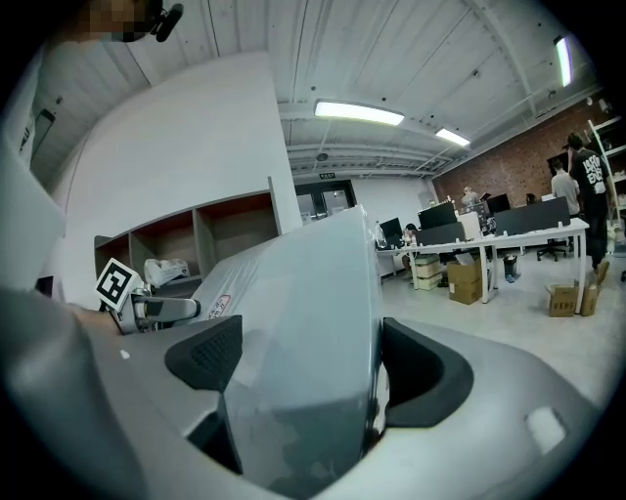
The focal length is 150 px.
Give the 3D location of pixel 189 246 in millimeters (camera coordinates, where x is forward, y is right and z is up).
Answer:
(474, -480, 7)

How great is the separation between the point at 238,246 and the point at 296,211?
0.258 m

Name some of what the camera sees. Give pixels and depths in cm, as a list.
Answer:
- ceiling tube lights (357, 113): 124.3 cm

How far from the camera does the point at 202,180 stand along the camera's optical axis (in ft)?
1.633

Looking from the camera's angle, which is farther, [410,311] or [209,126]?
[410,311]

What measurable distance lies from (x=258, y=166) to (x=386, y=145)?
119.41 inches

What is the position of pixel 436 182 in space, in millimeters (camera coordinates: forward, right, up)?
(3683, 3956, 2128)

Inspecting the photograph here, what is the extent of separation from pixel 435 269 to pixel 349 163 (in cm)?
276.2

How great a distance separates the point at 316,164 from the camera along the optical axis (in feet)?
8.811

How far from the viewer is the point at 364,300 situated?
0.070 m

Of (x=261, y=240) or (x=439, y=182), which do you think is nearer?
(x=261, y=240)

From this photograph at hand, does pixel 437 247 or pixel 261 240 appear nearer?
pixel 261 240

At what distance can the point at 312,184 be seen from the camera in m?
3.363

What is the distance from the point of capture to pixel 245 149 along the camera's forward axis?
54.0 cm

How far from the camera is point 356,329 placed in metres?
0.061

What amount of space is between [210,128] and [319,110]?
1.167 metres

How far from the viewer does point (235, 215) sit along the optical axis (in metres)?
0.512

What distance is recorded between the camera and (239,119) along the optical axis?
542 millimetres
